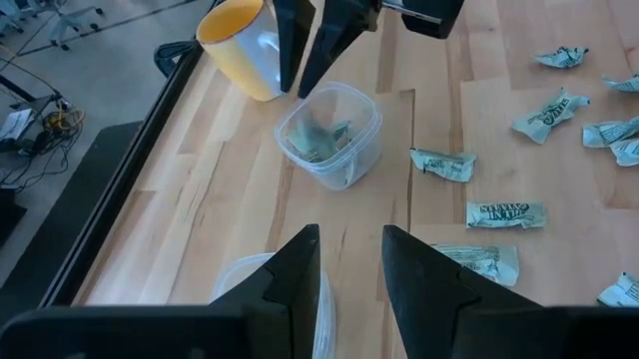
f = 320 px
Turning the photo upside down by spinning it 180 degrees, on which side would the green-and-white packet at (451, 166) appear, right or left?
Left.
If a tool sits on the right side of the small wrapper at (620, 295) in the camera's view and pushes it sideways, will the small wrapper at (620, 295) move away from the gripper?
No.
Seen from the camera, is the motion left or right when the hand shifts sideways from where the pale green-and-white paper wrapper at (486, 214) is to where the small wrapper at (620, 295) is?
Right.
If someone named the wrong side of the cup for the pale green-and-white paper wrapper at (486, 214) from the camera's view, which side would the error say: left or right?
Left.
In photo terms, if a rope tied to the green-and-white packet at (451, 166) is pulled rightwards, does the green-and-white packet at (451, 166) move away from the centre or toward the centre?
Away from the centre.
